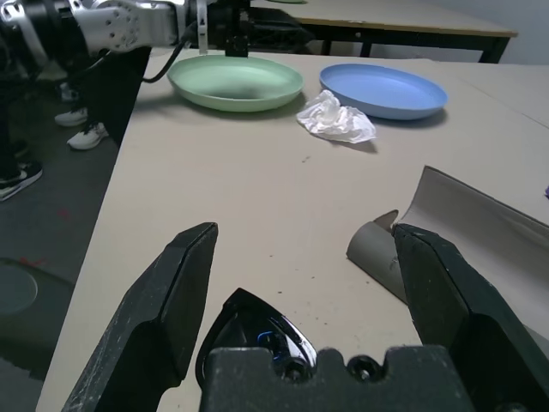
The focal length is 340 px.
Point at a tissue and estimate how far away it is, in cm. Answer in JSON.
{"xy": [328, 120], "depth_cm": 39.8}
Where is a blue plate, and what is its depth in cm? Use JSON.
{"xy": [382, 92], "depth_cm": 51.9}
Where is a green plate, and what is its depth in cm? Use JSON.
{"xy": [224, 83], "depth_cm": 49.1}
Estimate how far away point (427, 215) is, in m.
0.277
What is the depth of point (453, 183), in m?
0.250
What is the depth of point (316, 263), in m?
0.237
